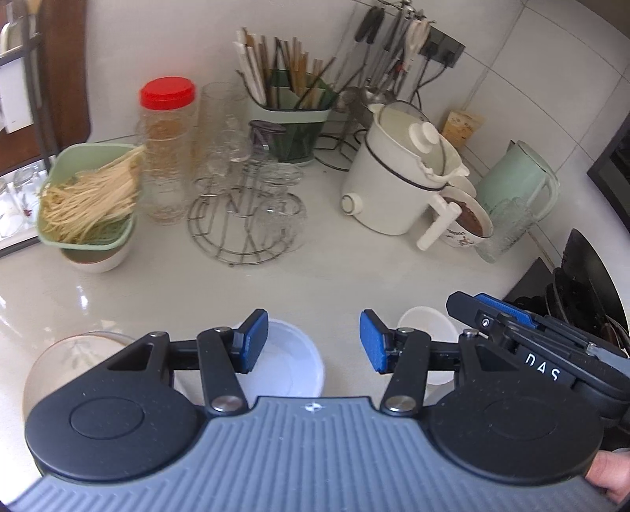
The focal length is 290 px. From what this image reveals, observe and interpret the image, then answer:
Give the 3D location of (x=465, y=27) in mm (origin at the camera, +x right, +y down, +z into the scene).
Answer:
(421, -617, 575)

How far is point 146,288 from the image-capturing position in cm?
34.4

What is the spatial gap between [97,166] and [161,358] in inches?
13.32

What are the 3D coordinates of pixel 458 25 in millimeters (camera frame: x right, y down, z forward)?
(389, -605, 563)

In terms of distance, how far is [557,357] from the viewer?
10.5 centimetres

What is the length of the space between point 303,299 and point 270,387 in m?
0.135

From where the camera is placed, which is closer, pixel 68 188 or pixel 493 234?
pixel 68 188

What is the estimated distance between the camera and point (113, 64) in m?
0.314

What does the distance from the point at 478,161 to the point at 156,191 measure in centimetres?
102.4

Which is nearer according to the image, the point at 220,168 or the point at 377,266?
the point at 220,168

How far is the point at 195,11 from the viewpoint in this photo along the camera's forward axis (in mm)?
322

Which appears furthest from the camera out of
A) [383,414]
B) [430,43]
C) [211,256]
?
[430,43]

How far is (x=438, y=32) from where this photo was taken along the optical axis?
55.7 cm

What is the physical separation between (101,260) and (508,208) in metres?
0.745

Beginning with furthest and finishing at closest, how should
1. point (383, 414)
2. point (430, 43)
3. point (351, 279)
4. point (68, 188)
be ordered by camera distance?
point (430, 43)
point (351, 279)
point (68, 188)
point (383, 414)

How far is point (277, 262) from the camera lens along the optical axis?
0.439m

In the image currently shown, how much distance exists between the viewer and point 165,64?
371 mm

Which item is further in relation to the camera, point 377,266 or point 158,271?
point 377,266

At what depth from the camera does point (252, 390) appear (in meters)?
0.314

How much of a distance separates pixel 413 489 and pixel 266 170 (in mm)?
373

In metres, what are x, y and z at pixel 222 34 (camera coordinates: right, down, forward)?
(-0.154, -0.357, 0.381)

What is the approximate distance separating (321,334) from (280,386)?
9.3cm

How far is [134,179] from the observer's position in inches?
10.23
